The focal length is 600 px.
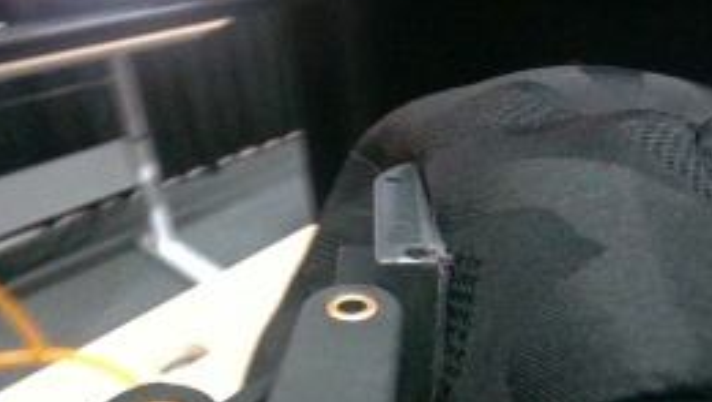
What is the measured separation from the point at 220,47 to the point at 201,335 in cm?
201.5

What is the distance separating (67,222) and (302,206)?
85.2 cm

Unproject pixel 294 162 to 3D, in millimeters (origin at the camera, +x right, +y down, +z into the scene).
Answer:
(-265, -167, 2598)

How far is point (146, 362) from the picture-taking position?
509 mm

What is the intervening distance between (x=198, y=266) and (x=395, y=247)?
1.800 m

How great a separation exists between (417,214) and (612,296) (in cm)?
3.1

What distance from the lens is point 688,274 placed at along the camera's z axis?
0.072 meters

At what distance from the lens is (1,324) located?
5.541 ft

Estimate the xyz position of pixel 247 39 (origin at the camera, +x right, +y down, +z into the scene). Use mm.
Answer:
(-441, -662, 2446)

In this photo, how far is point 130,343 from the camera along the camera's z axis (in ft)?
1.753

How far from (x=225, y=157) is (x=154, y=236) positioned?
0.697 meters

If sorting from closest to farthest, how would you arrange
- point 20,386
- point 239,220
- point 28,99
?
point 20,386
point 28,99
point 239,220

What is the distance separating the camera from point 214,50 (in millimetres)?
2355

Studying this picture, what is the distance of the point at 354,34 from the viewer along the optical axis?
143.8cm

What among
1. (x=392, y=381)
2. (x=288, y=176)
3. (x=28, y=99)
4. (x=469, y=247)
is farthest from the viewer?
(x=288, y=176)

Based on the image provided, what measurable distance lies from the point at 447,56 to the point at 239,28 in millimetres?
1186

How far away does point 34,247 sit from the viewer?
6.776 ft

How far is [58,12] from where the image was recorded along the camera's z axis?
168.5 cm

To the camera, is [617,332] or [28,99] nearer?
[617,332]

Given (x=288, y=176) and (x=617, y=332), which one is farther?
(x=288, y=176)

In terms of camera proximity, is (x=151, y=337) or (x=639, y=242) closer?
(x=639, y=242)

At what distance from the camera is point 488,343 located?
0.075 metres

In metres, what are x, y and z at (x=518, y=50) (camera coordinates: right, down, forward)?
(0.370, -0.342, 1.333)
